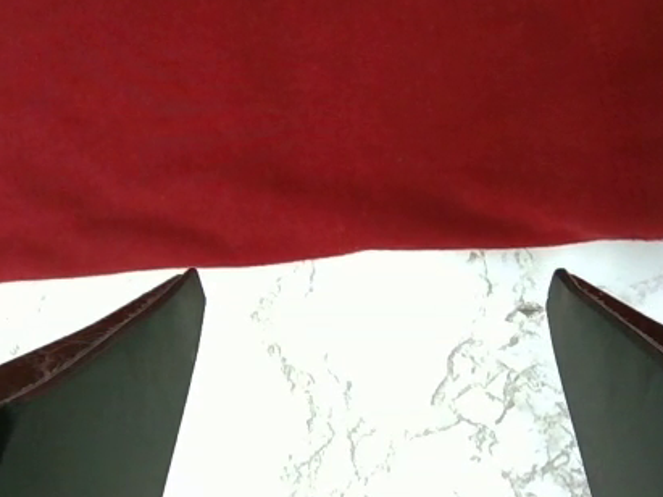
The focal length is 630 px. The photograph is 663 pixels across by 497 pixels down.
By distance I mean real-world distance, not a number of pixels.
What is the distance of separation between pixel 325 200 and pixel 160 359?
106mm

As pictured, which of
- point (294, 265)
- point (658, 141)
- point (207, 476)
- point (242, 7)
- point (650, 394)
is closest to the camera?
point (650, 394)

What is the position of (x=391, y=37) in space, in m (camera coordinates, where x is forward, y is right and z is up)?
(0.192, 0.019, 0.066)

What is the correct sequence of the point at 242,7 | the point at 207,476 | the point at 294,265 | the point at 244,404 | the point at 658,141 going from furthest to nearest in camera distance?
the point at 207,476 → the point at 244,404 → the point at 294,265 → the point at 242,7 → the point at 658,141

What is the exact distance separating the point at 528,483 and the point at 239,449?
0.401ft

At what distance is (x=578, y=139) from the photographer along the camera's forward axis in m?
0.180

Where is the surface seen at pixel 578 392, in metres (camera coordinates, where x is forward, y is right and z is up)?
(0.129, 0.051, -0.030)

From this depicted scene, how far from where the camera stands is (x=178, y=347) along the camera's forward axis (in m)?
0.137

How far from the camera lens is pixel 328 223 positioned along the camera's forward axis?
0.222m

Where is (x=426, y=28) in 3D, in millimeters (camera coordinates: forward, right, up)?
(186, 29, 67)

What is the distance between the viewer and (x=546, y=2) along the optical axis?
170mm

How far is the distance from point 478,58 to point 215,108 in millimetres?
95

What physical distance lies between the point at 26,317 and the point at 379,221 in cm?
18.7

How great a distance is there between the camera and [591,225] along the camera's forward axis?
18.3 cm

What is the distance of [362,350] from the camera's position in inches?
9.45

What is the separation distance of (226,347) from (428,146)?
12.3 centimetres

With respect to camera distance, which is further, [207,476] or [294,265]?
[207,476]

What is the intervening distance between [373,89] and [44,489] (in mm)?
149

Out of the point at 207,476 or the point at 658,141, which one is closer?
the point at 658,141

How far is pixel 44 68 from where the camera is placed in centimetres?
24.9

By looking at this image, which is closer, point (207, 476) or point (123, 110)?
point (123, 110)

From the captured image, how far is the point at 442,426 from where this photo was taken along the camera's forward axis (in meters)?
0.238

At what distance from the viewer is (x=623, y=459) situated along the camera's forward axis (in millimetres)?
105
